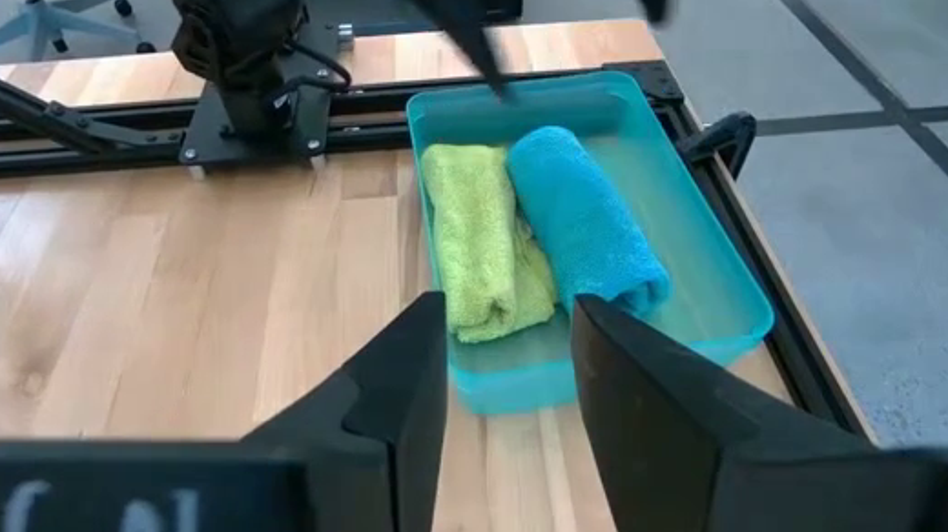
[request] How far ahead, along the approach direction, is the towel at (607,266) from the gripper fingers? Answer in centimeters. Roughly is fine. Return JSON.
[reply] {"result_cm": 24}
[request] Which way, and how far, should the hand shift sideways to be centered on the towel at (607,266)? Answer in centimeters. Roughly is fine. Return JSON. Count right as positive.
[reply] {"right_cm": 9}
